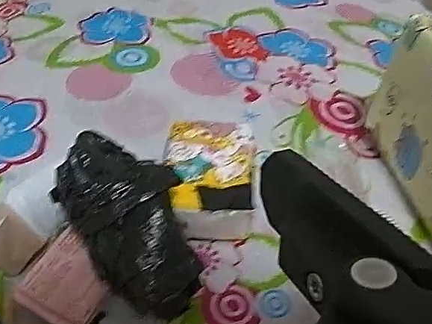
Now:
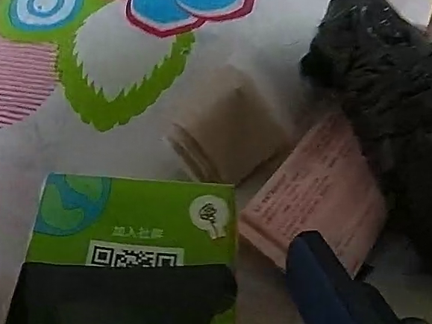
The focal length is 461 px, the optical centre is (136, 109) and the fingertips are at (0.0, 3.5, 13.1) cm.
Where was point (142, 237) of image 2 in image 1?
out of view
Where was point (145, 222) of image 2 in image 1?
out of view
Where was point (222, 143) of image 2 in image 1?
[1, 249]
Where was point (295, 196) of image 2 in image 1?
[49, 275]
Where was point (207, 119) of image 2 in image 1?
out of view
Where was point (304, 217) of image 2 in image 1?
[54, 287]
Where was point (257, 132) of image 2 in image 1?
[21, 240]
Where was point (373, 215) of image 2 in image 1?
[98, 281]
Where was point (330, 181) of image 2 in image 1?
[71, 263]
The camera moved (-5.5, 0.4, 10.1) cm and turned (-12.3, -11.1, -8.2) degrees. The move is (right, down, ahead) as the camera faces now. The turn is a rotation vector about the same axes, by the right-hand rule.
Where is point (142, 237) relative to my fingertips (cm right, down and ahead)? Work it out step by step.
In image 1: out of view, so can't triangulate
Estimated depth ≈ 11.0 cm
Right of the camera = (x - centre x) * depth / focal length = (142 - 136) * 11.0 / 461 = 0.1 cm
Down from the camera = (y - centre y) * depth / focal length = (237 - 109) * 11.0 / 461 = 3.1 cm
Offset = (right, down, depth) - fingertips = (0.1, 3.1, 11.0) - (0.0, 3.5, 13.1) = (0.1, -0.4, -2.1) cm
Would the fingertips close on that exact spot? yes
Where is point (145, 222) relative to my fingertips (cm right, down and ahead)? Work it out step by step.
In image 1: out of view, so can't triangulate
Estimated depth ≈ 11.3 cm
Right of the camera = (x - centre x) * depth / focal length = (145 - 136) * 11.3 / 461 = 0.2 cm
Down from the camera = (y - centre y) * depth / focal length = (222 - 109) * 11.3 / 461 = 2.8 cm
Offset = (right, down, depth) - fingertips = (0.2, 2.8, 11.3) - (0.0, 3.5, 13.1) = (0.2, -0.7, -1.8) cm
Would the fingertips close on that exact spot? maybe
